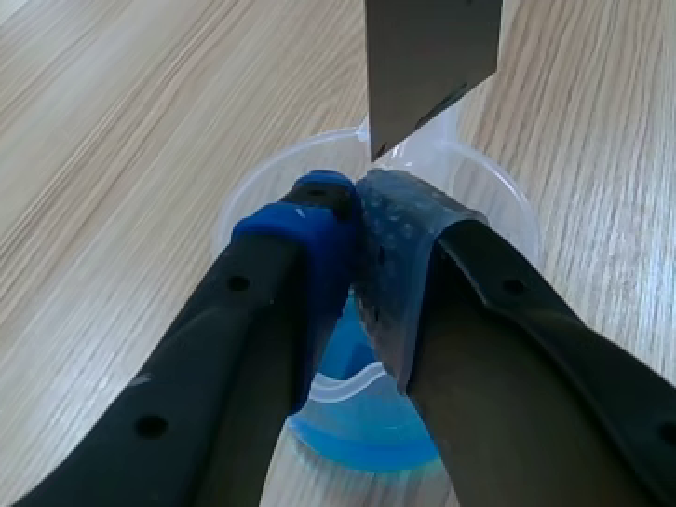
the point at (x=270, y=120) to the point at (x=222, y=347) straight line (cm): 32.2
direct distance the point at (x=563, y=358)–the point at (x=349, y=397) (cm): 13.2
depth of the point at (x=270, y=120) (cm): 39.1
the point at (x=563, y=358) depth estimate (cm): 8.0
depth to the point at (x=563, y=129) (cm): 37.3
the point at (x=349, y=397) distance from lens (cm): 20.7
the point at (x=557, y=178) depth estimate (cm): 35.0
